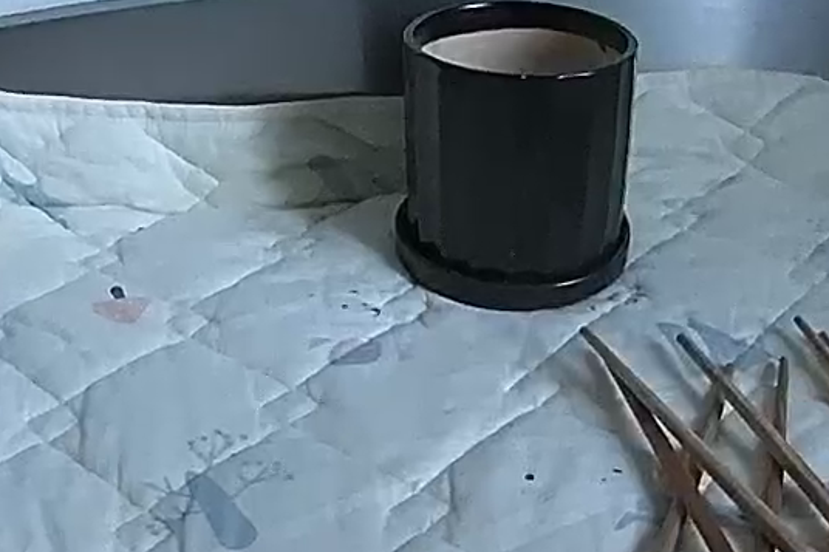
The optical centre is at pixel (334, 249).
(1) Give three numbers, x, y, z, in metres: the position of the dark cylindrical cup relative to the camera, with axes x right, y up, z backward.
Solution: 0.070, 0.074, -0.375
